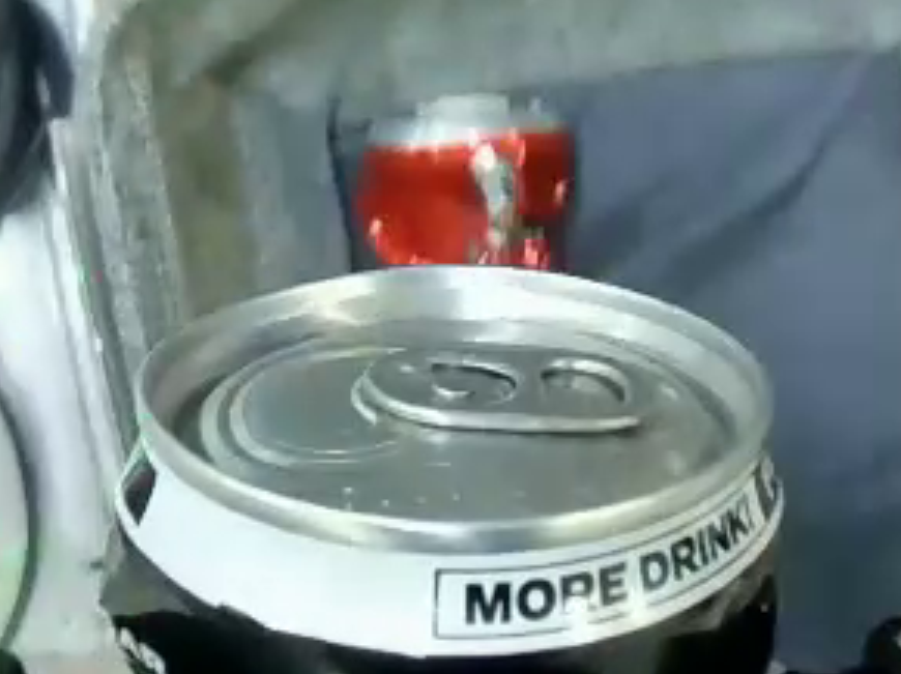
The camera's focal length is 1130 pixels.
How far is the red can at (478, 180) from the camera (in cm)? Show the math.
True span ≈ 5.3 cm
Edge pixels: (352, 178), (573, 183)
Span in pixels = √((573 - 352)² + (183 - 178)²) = 221 px
Depth = focal length × true span / span in pixels = 1130 × 5.3 / 221 = 27.1 cm
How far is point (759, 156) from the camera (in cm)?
28.6
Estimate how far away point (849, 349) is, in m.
0.289
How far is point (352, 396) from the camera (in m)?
0.122
